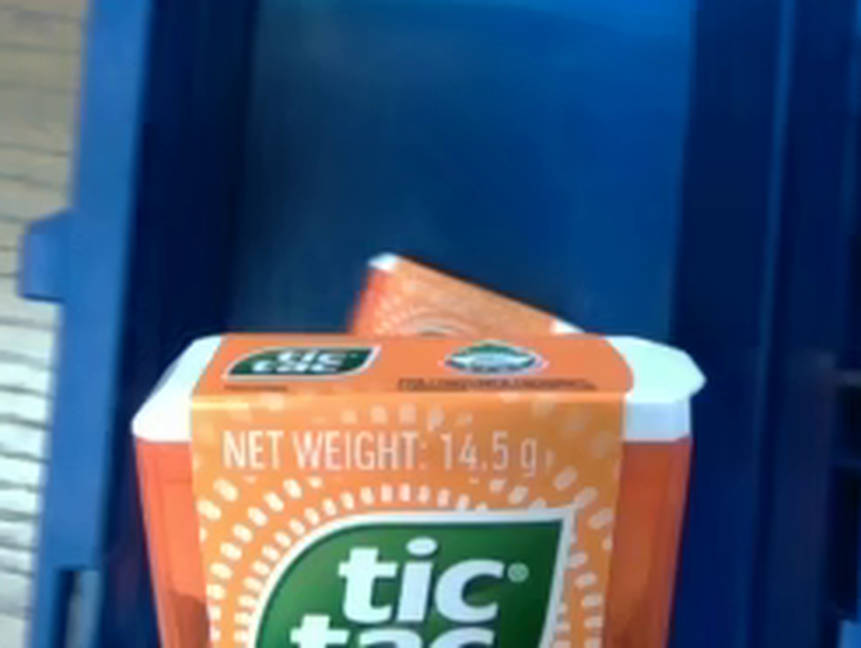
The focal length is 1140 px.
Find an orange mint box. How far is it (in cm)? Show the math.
Location: (411, 485)
Opposite edges: (162, 633), (663, 633)
Span in the image = 663 − 162 = 501 px
Real span ≈ 3.4 cm
Distance from the camera = focal length × real span / span in the image = 1140 × 3.4 / 501 = 7.7 cm
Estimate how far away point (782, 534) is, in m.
0.150
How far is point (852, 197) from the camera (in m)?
0.138
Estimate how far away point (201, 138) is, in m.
0.166
